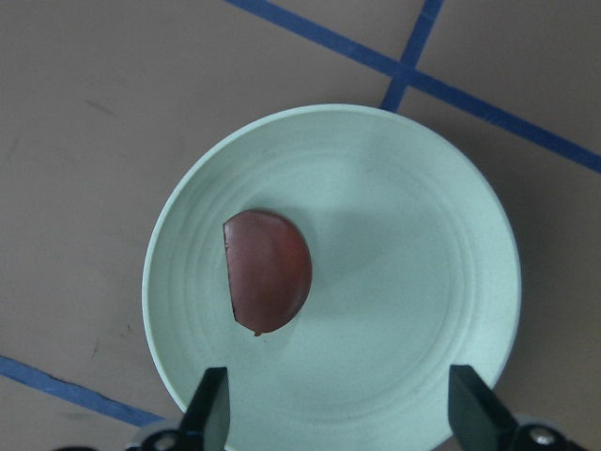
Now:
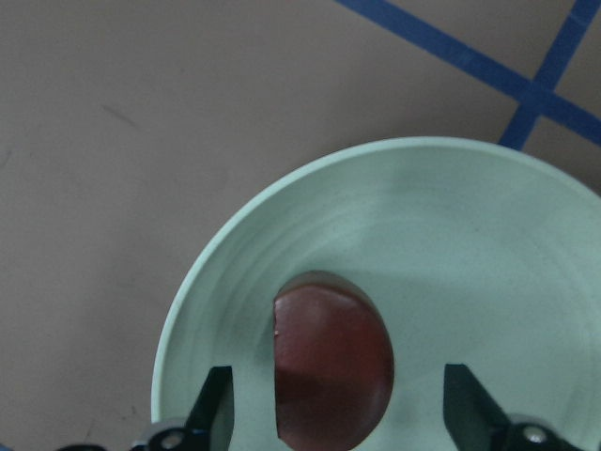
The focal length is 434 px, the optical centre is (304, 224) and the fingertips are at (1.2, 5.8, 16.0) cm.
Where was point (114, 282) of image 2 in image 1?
[106, 232]
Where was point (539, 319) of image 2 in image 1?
[421, 232]
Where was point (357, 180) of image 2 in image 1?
[278, 140]
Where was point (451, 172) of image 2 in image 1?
[344, 129]
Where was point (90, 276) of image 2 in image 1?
[87, 229]
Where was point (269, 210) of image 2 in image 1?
[217, 165]
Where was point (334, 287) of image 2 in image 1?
[266, 212]
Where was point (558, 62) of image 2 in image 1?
[416, 47]
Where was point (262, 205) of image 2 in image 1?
[210, 160]
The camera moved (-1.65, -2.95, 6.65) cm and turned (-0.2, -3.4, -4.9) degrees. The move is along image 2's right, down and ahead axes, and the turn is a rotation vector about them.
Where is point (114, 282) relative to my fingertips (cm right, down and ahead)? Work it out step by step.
In image 1: (106, 232)
Lens distortion: small
Corrected for the turn = (106, 232) rotated by (0.2, 3.4, 4.9) degrees = (136, 215)
Shift in y = 215 - 282 = -67 px
Pixels from centre = 215 - 224 = -9 px
Depth = (focal length · move down - pixels from centre · move ahead) / shift = (434 · (-2.95) - (-9) · 6.65) / (-67) = (-1280.3 - (-59.85)) / (-67) = -1220.45 / (-67) = 18.2 cm
Right of the camera = (x - centre x) · depth / focal length = (114 - 304) · 18.2 / 434 = -8.0 cm
Down from the camera = (y - centre y) · depth / focal length = (282 - 224) · 18.2 / 434 = 2.4 cm
From the fingertips = (right, down, depth) - fingertips = (-8.0, 2.4, 18.2) - (1.2, 5.8, 16.0) = (-9.2, -3.4, 2.2) cm
Between the fingers? no
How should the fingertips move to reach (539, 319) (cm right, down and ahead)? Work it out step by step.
In image 1: (421, 232)
Lens distortion: small
Corrected for the turn = (421, 232) rotated by (0.2, 3.4, 4.9) degrees = (448, 242)
Shift in x = 448 - 539 = -91 px
Pixels from centre = 448 - 304 = 144 px
Depth = (focal length · move right - pixels from centre · move ahead) / shift = (434 · (-1.65) - 144 · 6.65) / (-91) = (-716.1 - 957.6) / (-91) = -1673.7 / (-91) = 18.4 cm
Right of the camera = (x - centre x) · depth / focal length = (539 - 304) · 18.4 / 434 = 10.0 cm
Down from the camera = (y - centre y) · depth / focal length = (319 - 224) · 18.4 / 434 = 4.0 cm
From the fingertips = (right, down, depth) - fingertips = (10.0, 4.0, 18.4) - (1.2, 5.8, 16.0) = (8.8, -1.8, 2.4) cm
Between the fingers? no
